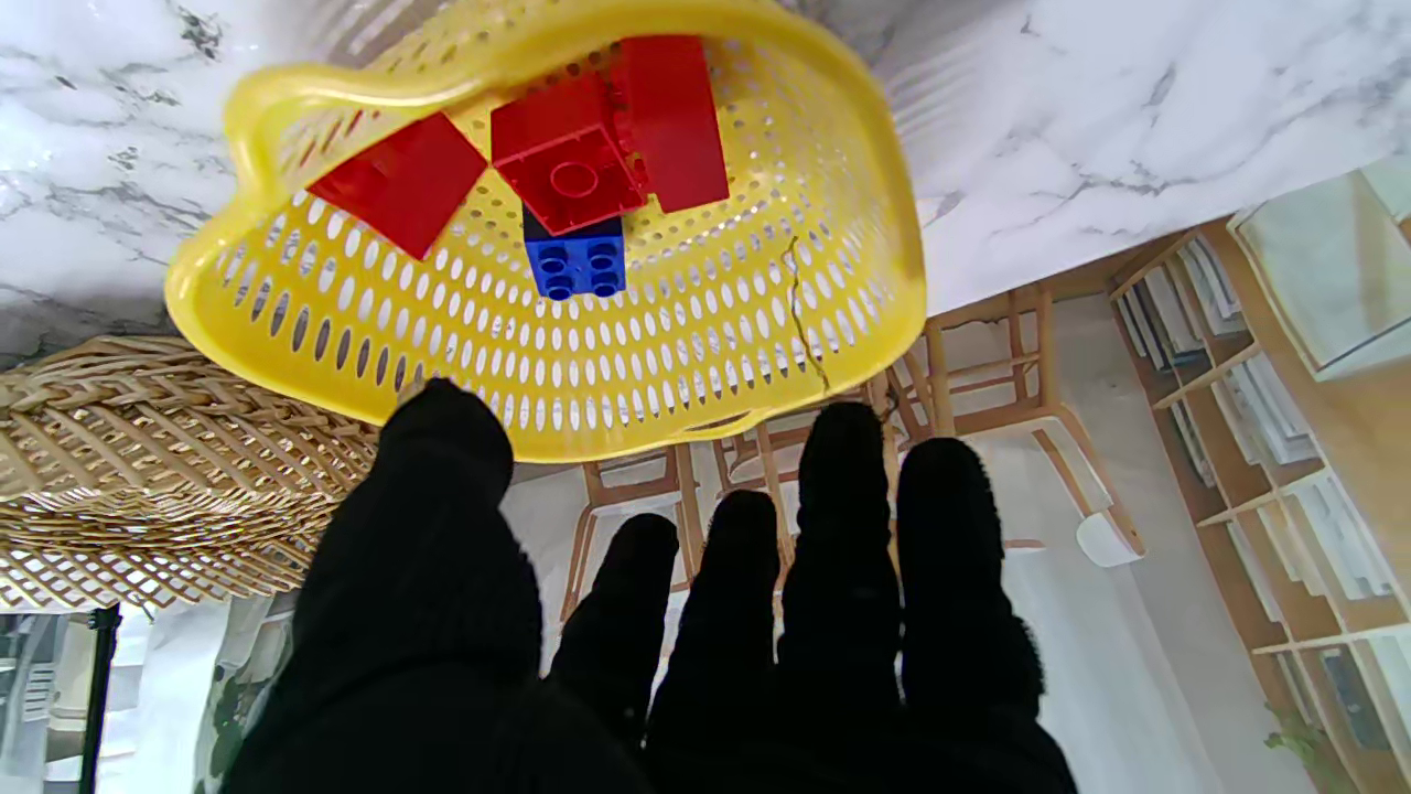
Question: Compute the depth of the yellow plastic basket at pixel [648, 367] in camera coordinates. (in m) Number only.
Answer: 0.242

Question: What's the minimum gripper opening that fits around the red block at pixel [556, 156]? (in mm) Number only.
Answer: 30

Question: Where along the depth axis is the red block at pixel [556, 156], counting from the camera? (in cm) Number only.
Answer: 15.2

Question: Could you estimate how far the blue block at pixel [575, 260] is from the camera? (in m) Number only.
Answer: 0.203

